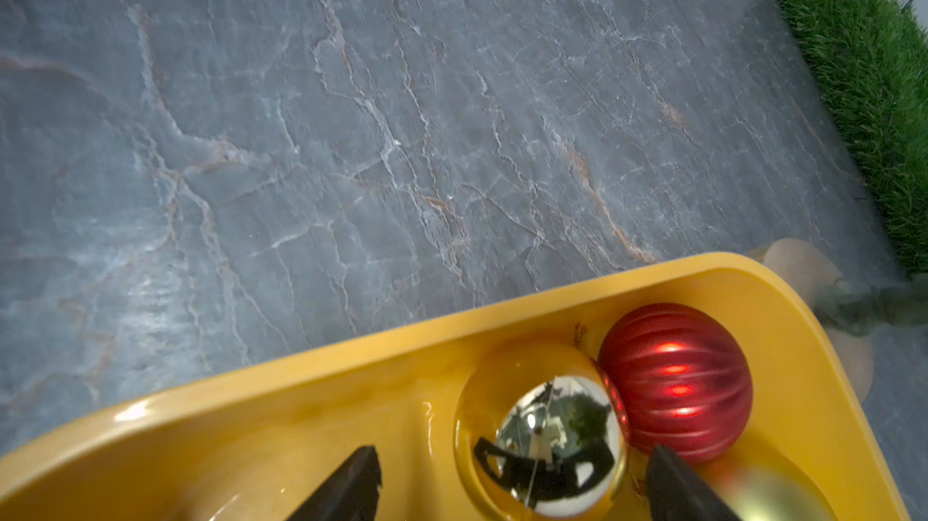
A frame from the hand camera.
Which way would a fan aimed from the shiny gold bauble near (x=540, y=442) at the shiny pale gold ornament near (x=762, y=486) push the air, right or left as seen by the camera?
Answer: Right.
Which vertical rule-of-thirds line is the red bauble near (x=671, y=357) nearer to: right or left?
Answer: Right.
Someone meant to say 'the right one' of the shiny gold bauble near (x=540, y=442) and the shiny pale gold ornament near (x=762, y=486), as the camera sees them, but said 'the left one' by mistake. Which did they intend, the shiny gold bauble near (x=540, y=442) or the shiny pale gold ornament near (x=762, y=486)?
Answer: The shiny pale gold ornament.
